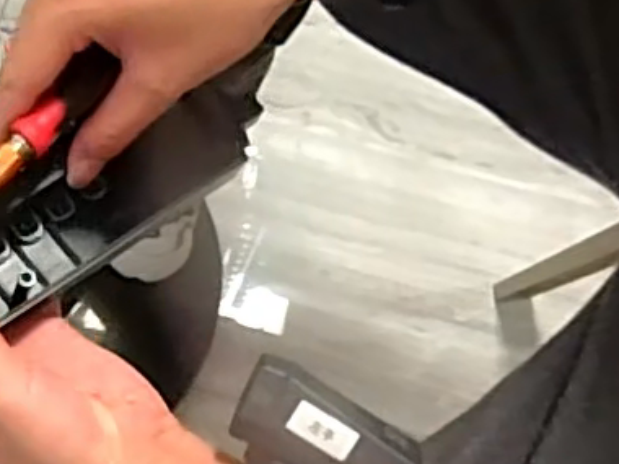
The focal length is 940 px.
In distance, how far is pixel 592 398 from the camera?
421mm

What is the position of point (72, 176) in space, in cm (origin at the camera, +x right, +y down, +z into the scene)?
(-9.6, -2.4, 38.3)

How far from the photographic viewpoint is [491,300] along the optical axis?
1007 millimetres

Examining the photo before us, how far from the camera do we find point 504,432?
42.6 centimetres

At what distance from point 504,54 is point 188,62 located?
20.3cm

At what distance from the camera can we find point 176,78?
0.356 metres

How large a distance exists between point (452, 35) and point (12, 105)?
24.7 centimetres

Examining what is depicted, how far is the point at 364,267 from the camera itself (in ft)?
3.262

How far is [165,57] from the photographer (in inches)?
13.79

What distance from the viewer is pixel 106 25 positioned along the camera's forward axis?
1.117 ft

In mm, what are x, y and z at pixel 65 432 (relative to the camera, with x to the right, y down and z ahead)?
(-86, 72, 328)

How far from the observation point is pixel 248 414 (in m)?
0.351

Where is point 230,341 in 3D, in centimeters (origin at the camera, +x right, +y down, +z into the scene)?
(-7.6, 10.6, 92.6)

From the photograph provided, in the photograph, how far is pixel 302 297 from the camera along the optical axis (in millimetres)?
969

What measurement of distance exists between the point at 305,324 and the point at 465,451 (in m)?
0.547

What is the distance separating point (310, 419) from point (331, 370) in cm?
60.1

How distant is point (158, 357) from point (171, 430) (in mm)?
546

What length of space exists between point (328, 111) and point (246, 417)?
738 mm
